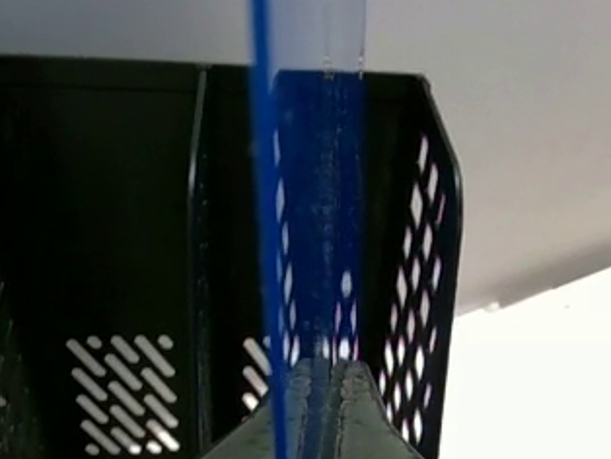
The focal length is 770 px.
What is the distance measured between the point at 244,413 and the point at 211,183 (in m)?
0.123

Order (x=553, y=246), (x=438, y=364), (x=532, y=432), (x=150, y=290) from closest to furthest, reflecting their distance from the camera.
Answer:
(x=438, y=364)
(x=150, y=290)
(x=532, y=432)
(x=553, y=246)

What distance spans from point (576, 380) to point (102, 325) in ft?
1.198

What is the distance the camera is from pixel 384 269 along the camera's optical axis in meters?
0.315

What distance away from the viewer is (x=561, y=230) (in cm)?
63.0

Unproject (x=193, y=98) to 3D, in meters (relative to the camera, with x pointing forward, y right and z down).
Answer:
(0.273, -0.038, -0.045)

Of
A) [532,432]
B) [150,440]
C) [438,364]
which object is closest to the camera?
[438,364]

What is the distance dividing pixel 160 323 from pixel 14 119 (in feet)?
0.349

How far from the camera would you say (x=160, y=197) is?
0.297 m

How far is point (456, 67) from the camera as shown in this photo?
471mm

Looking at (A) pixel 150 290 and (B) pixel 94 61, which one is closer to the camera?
(B) pixel 94 61

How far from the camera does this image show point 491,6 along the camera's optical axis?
45.9 centimetres

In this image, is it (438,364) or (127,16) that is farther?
(127,16)

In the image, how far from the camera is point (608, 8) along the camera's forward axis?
20.25 inches

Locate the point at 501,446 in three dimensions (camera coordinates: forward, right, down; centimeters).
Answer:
(49.3, 13.0, 14.5)

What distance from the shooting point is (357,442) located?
0.317 ft

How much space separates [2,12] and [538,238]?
0.439 metres

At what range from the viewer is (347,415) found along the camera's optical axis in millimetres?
108

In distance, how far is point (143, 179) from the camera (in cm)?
29.3

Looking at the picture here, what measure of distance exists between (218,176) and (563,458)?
1.090 ft

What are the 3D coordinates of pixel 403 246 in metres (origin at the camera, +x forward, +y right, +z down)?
(0.289, 0.038, 0.007)

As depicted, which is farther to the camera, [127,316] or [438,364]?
[127,316]

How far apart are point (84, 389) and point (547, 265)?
0.425 meters
